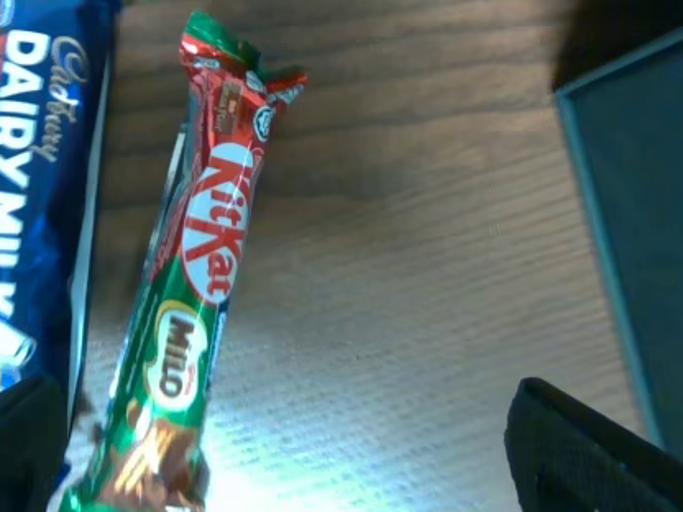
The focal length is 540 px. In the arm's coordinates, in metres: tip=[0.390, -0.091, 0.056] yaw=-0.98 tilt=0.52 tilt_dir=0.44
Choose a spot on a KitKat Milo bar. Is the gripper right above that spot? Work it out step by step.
KitKat Milo bar: pixel (143, 465)
Spot straight below the gripper: (258, 340)
Offset right in the picture ~ -0.030 m
Offset up in the picture ~ -0.027 m
Picture right, in the arm's axes = (cos(yaw), sin(yaw)) = (cos(-0.98), sin(-0.98)) = (0.557, -0.830)
Picture up, in the arm's axes = (-sin(yaw), cos(yaw)) = (0.830, 0.557)
Move = offset right * picture right + offset up * picture up = -0.030 * (0.557, -0.830) + (-0.027) * (0.830, 0.557) = (-0.039, 0.010) m
Goal = tip + move = (0.390, -0.091) + (-0.039, 0.010) = (0.351, -0.081) m
Distance to move = sqrt((-0.039)**2 + 0.010**2) = 0.040 m
Lined up (within 0.02 m)? 0.040 >= 0.02, so no
